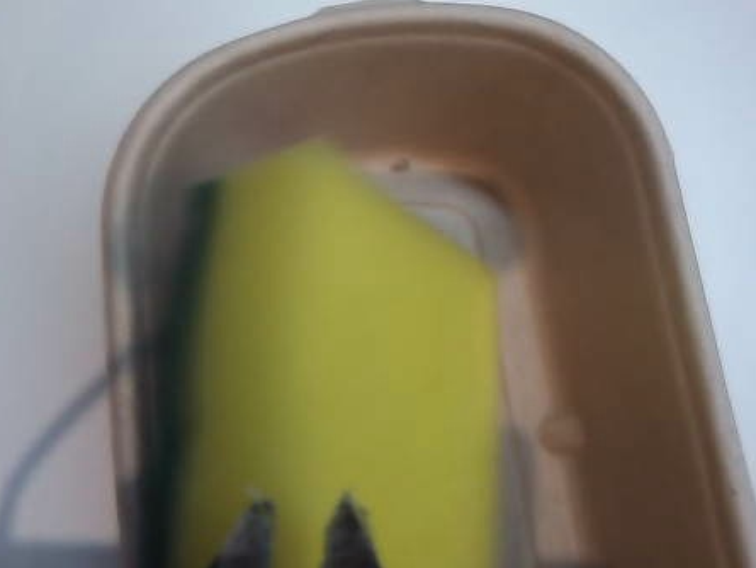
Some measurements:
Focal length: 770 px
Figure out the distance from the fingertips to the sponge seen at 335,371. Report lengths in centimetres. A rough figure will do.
5cm in a straight line.
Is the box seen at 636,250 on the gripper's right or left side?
Right, no doubt.
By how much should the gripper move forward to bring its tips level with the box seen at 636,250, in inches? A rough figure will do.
3in forward.
